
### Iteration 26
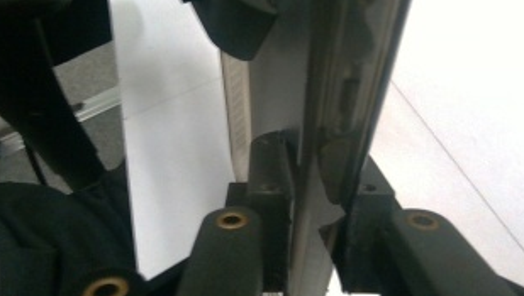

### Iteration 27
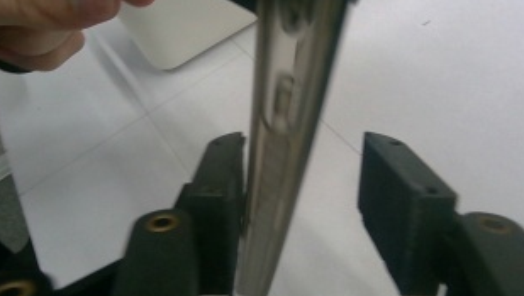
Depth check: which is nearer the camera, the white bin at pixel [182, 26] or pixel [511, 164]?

Pixel [511, 164].

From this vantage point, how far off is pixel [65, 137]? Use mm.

~291 mm.

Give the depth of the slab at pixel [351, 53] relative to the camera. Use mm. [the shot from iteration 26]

~54 mm.

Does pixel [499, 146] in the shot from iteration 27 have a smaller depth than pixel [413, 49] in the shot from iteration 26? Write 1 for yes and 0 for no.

1

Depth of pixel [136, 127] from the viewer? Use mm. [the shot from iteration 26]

~299 mm.

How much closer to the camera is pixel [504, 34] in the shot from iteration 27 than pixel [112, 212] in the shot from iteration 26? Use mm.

79 mm.

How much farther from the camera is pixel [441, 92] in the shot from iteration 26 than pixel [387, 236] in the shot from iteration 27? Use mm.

157 mm.

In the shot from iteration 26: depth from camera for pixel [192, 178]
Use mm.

~258 mm.

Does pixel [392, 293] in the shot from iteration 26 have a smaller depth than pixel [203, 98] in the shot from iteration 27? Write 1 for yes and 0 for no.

1

